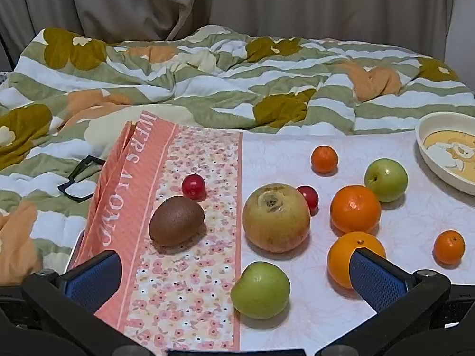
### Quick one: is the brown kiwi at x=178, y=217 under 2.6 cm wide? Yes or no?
No.

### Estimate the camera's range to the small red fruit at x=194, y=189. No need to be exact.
The camera is 17 in from the small red fruit at x=194, y=189.

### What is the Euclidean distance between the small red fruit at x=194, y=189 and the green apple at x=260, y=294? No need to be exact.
That's roughly 7 in.

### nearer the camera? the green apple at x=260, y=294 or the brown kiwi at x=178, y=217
Pretty sure it's the green apple.

